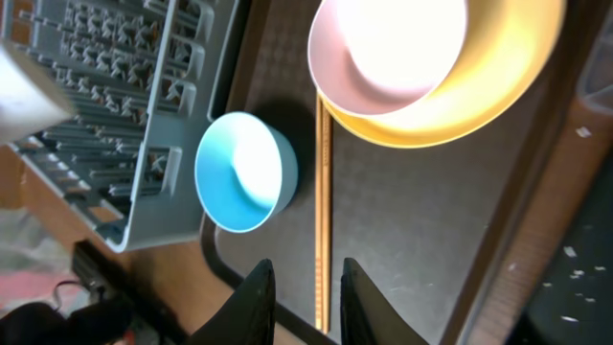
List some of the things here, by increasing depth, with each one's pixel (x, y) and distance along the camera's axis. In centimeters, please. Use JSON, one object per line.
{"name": "yellow bowl", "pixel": [508, 43], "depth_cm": 22.3}
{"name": "brown tray", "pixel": [431, 227], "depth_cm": 25.9}
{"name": "pink bowl", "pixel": [369, 58], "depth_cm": 27.8}
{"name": "wooden chopstick", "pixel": [323, 211], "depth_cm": 31.0}
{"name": "blue cup", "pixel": [246, 172], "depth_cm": 36.3}
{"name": "gray dish rack", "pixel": [145, 80], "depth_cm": 45.4}

